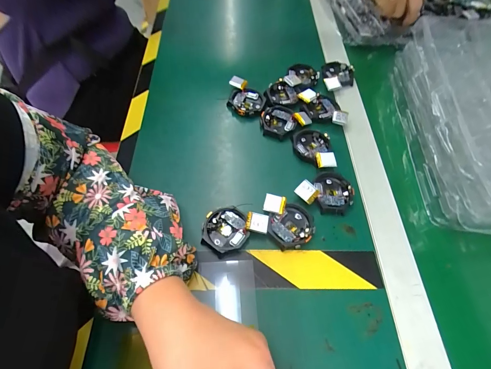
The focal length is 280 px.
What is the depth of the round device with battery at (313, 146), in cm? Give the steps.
Edges: (293, 150), (332, 150)
Physical size ≈ 5.1 cm
Size in the image = 332 - 293 = 39 px
Distance = focal length * physical size / size in the image = 280 * 5.1 / 39 = 36.6 cm
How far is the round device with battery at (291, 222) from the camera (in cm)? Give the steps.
Edges: (269, 212), (299, 248)
Physical size ≈ 5.1 cm
Size in the image = sqrt((299 - 269)^2 + (248 - 212)^2) = 47 px
Distance = focal length * physical size / size in the image = 280 * 5.1 / 47 = 30.4 cm
